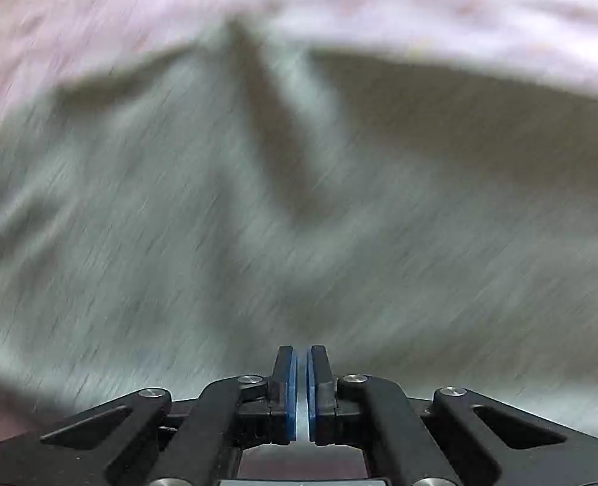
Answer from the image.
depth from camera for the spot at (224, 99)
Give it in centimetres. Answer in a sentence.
The spot at (224, 99) has a depth from the camera of 24.6 cm.
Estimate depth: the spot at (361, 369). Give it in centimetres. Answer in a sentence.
Looking through the camera, the spot at (361, 369) is about 18.6 cm away.
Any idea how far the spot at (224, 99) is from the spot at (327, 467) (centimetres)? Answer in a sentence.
The 3D distance between the spot at (224, 99) and the spot at (327, 467) comes to 20.0 cm.
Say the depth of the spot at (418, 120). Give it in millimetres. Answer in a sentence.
The range from the camera to the spot at (418, 120) is 221 mm.
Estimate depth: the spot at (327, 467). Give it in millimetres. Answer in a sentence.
The spot at (327, 467) appears at a camera distance of 179 mm.
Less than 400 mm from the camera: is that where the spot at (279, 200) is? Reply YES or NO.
YES
